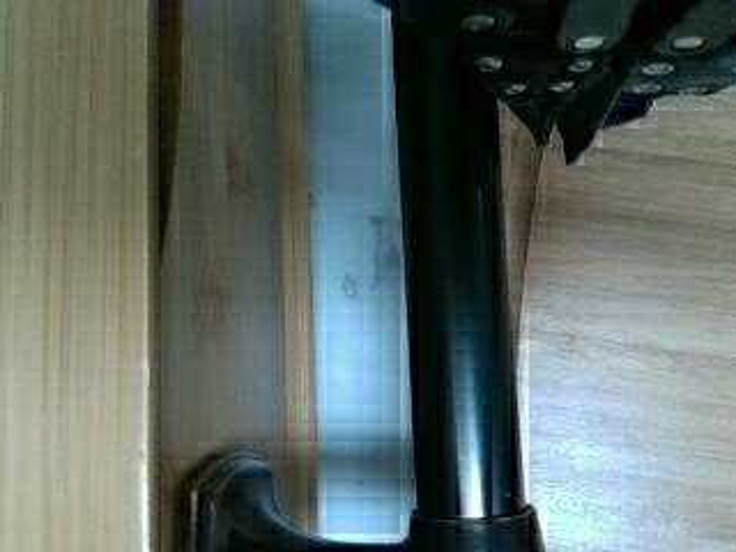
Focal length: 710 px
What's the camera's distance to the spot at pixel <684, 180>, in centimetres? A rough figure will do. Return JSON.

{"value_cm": 21}

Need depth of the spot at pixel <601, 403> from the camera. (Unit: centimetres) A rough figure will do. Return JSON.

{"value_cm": 21}

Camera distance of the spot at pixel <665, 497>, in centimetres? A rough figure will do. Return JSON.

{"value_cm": 20}

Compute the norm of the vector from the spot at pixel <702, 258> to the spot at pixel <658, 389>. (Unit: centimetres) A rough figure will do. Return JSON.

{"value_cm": 4}

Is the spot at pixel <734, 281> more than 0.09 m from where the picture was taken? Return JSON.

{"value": true}

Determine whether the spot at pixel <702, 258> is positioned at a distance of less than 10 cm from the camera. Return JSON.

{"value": false}

